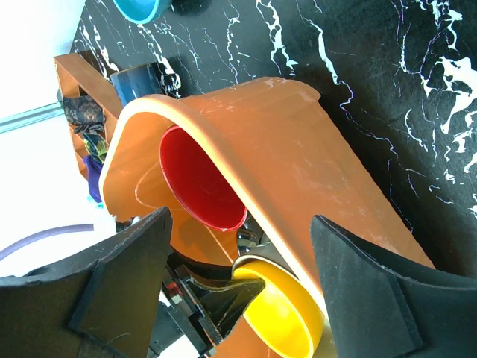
> Is a leftward sweep from the image centre the one that risks meeting the blue cup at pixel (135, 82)?
yes
> Sweeping sideways from the photo's centre, which direction gets you to the edge without ever passing the small blue bowl at pixel (139, 11), right or left?
right
> Splitting the image down the middle and listing items per half, on which half's list, right or left, does the small blue bowl at pixel (139, 11) not appear?
right
